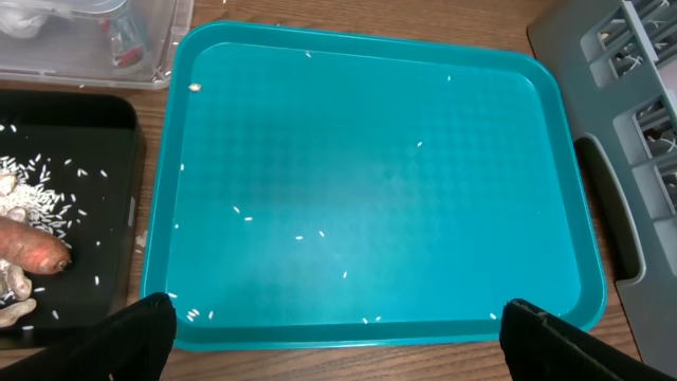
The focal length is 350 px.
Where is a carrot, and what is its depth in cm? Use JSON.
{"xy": [34, 250], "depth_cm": 24.2}
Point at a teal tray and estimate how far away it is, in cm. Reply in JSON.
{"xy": [384, 144], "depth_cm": 34.5}
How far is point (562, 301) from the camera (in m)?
0.329
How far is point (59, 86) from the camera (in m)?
0.308
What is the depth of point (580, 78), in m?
0.369
